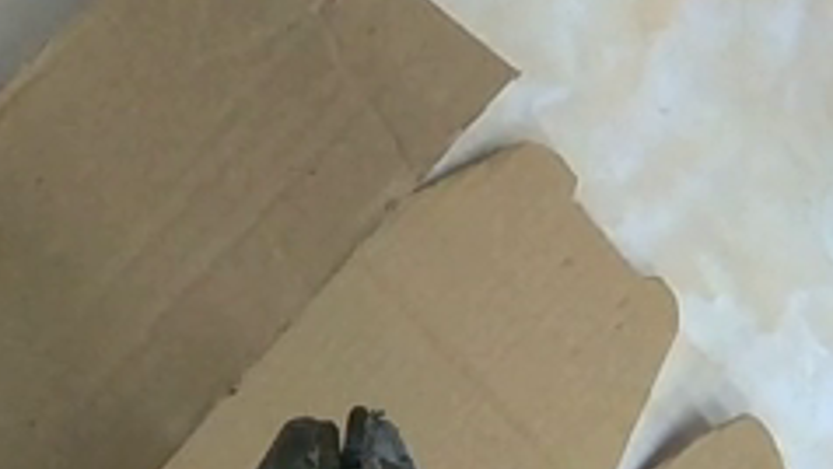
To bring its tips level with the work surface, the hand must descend 12.9 centimetres.
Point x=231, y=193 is 9.7 centimetres above the work surface.
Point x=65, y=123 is 9.0 centimetres above the work surface.
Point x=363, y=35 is 9.7 centimetres above the work surface.
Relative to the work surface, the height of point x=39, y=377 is 9.5 centimetres.
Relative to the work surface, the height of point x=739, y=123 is 0.0 centimetres.
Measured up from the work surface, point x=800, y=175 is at 0.0 centimetres.
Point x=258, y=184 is 9.7 centimetres above the work surface.
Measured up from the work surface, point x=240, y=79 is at 9.4 centimetres.
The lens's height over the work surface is 26.9 centimetres.
